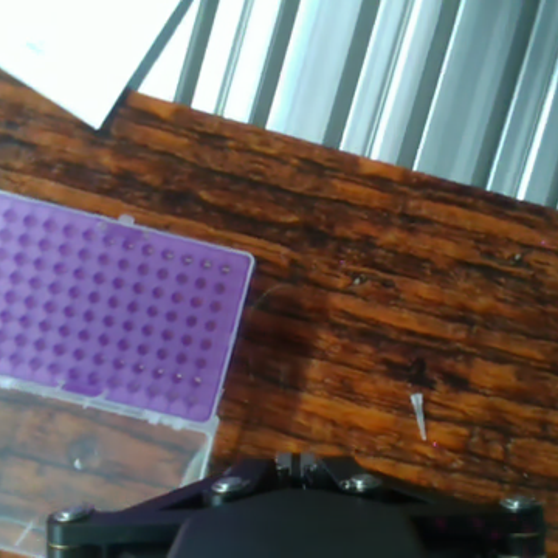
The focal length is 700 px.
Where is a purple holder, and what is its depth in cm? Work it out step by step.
Location: (104, 299)
Edge pixels: (80, 394), (121, 222)
Span in pixels = sqrt((121 - 80)^2 + (394 - 222)^2) = 177 px
True span ≈ 8.0 cm
Depth = focal length * true span / span in pixels = 700 * 8.0 / 177 = 31.6 cm
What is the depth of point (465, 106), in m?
0.366
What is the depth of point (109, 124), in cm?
36.0
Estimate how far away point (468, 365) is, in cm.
36.6
